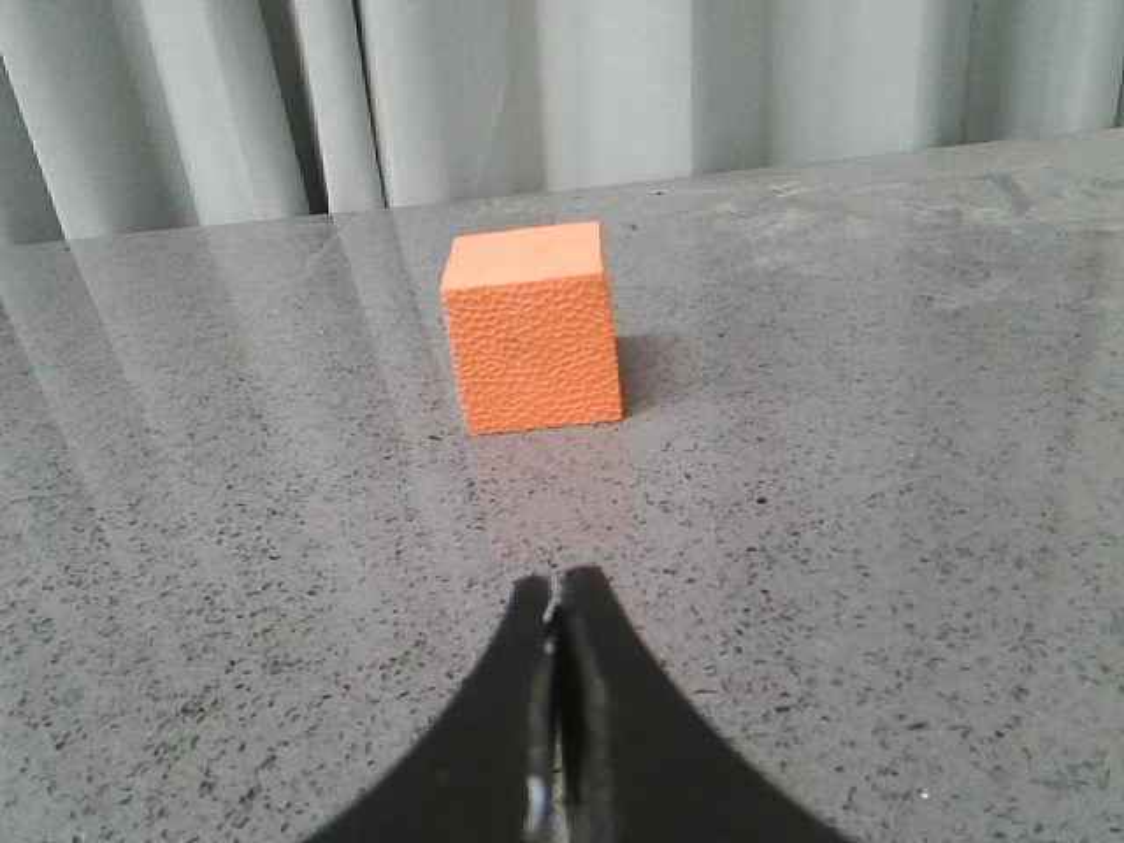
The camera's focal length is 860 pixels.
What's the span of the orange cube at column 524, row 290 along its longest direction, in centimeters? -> Roughly 8.2 cm at its longest.
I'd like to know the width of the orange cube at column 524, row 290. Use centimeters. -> About 5.8 cm.
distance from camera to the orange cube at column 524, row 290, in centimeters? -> 29.8 cm or so.
